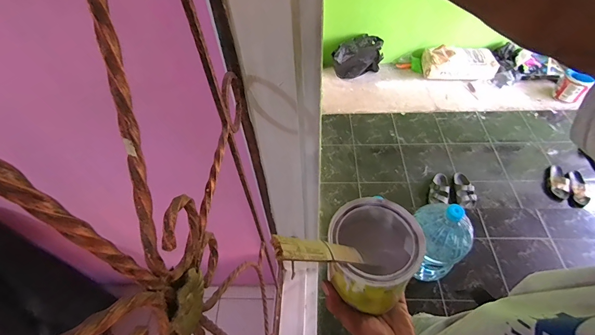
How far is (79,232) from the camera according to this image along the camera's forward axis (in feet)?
0.499

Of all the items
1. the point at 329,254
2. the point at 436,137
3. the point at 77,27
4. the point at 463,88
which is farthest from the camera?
the point at 463,88

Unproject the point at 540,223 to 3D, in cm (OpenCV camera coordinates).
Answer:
(125.4, 29.1, 161.5)

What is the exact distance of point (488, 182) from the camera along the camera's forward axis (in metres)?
1.885

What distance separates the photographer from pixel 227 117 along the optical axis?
389 mm

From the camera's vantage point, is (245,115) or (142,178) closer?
(142,178)

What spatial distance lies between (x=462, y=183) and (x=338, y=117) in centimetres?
88.8

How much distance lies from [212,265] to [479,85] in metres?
2.502

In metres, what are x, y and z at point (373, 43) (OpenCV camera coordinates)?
(0.561, -0.913, 2.306)

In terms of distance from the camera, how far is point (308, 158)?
23.23 inches

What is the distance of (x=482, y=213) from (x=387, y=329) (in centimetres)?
151.1

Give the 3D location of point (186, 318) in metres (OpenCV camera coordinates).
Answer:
(-0.094, 0.128, 0.265)

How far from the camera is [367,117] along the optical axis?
2.170 metres

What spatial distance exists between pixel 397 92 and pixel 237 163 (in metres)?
2.203

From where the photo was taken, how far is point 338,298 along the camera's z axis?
40.6cm

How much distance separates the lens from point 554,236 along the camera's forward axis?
1.576 metres

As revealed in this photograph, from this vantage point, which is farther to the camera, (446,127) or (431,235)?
(446,127)

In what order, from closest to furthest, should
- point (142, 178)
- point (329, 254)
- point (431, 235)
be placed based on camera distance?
point (142, 178) < point (329, 254) < point (431, 235)

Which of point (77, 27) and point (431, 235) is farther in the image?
point (431, 235)

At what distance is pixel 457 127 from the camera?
7.099ft

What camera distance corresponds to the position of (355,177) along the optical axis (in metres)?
1.925

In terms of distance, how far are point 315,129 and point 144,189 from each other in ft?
1.202

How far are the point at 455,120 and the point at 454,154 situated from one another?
0.334m
